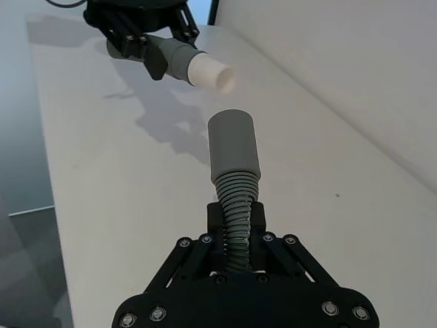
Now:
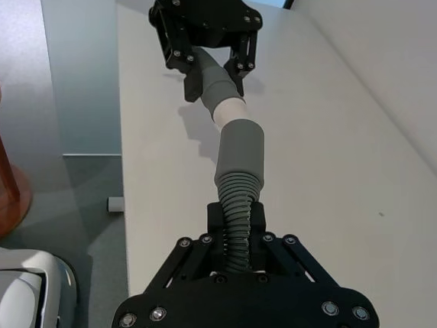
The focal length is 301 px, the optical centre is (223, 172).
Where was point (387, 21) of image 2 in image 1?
[303, 19]
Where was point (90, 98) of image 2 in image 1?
[28, 148]
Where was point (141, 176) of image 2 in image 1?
[83, 209]
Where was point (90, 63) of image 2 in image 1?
[20, 111]
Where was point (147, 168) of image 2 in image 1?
[89, 199]
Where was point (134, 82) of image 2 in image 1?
[62, 115]
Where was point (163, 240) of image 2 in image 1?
[118, 271]
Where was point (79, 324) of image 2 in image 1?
out of view
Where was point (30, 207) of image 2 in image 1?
out of view
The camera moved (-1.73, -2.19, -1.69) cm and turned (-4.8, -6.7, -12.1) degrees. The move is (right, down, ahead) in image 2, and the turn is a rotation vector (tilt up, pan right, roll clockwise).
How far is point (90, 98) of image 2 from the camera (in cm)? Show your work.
In image 1: (28, 148)
Lens distortion: small
With the camera's turn undone = (28, 148) rotated by (4.8, 6.7, 12.1) degrees = (83, 90)
Parallax in y = 90 - 98 = -8 px, too small to triangulate
Depth ≈ 98.5 cm
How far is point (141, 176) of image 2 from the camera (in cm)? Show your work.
In image 1: (83, 209)
Lens distortion: small
With the camera's turn undone = (83, 209) rotated by (4.8, 6.7, 12.1) degrees = (122, 158)
Parallax in x = 122 - 141 = -19 px
Pixels from centre = 122 - 223 = -101 px
Depth = (focal length * move right - pixels from centre * move ahead) / parallax = (301 * (-1.73) - (-101) * (-1.69)) / (-19) = (-520.73 - 170.69) / (-19) = -691.42 / (-19) = 36.4 cm
